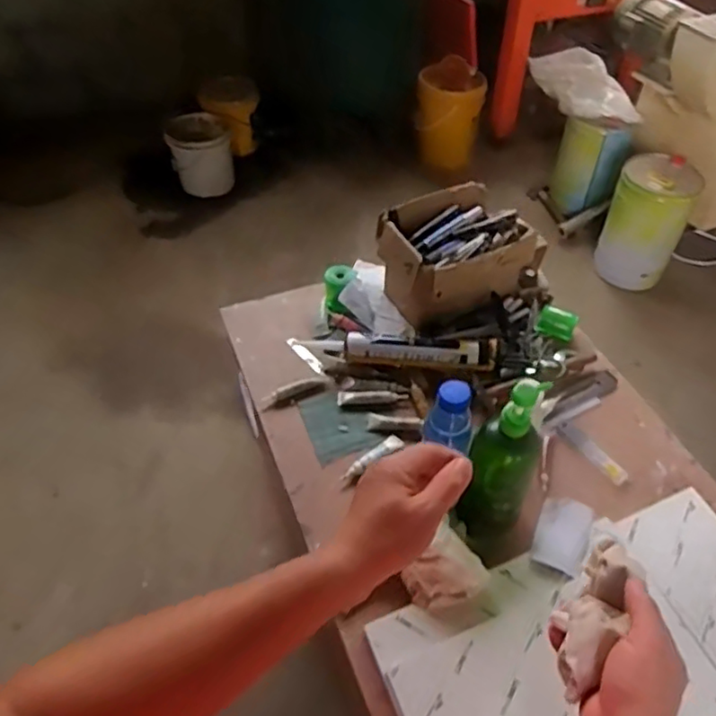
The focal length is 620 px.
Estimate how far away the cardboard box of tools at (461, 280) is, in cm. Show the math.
Edge pixels: (383, 291), (536, 230)
Physical span ≈ 30.4 cm
Span in the image = sqrt((536 - 383)^2 + (291 - 230)^2) = 165 px
Distance from the camera = focal length * physical span / span in the image = 620 * 30.4 / 165 = 114.2 cm
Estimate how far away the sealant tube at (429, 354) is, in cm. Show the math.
Edge pixels: (343, 348), (497, 356)
Physical span ≈ 25.5 cm
Span in the image = sqrt((497 - 343)^2 + (356 - 348)^2) = 154 px
Distance from the camera = focal length * physical span / span in the image = 620 * 25.5 / 154 = 102.7 cm
